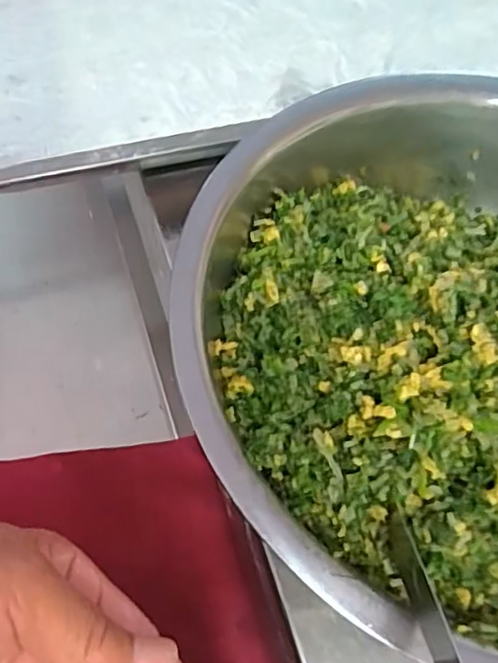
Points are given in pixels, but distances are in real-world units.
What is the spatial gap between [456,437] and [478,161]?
170 millimetres

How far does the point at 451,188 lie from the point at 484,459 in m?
0.168

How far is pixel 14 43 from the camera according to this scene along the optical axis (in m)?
0.425

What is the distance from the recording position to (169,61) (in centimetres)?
43.9

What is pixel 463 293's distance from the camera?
28.2 cm

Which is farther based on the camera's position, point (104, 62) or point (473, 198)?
point (104, 62)

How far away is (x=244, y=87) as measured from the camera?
43.6 centimetres

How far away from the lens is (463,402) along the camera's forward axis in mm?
267

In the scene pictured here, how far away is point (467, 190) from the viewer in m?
0.380

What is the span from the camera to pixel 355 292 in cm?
29.0

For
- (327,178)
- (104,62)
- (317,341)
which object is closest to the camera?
(317,341)

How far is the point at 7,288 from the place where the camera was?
1.009 metres

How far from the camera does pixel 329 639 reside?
0.996ft

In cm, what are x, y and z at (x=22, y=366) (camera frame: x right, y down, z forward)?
(-38.3, 5.8, 96.1)

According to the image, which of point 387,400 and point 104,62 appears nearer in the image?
point 387,400

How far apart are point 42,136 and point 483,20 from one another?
329mm

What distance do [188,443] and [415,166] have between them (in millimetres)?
238

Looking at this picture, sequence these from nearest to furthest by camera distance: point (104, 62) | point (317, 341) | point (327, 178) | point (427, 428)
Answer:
point (427, 428), point (317, 341), point (327, 178), point (104, 62)

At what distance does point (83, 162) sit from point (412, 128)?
179mm

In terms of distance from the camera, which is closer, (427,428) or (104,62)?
(427,428)

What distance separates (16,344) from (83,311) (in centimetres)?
12.8

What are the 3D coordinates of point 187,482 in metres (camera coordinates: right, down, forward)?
(-0.047, 0.105, 0.423)

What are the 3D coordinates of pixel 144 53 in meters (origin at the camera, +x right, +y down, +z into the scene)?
(-0.080, -0.203, 0.440)
